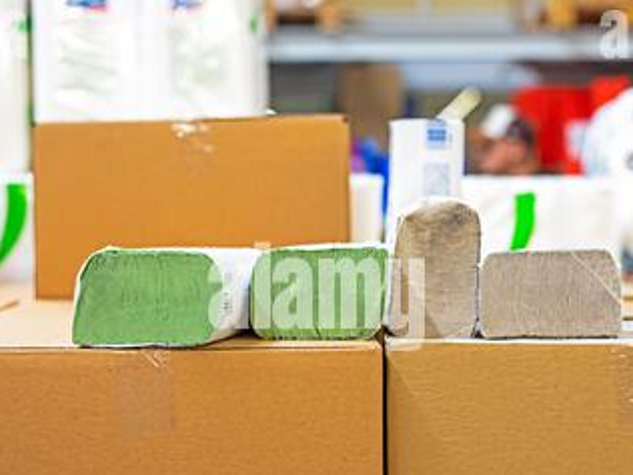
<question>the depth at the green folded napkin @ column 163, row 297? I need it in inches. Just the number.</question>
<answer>57.0</answer>
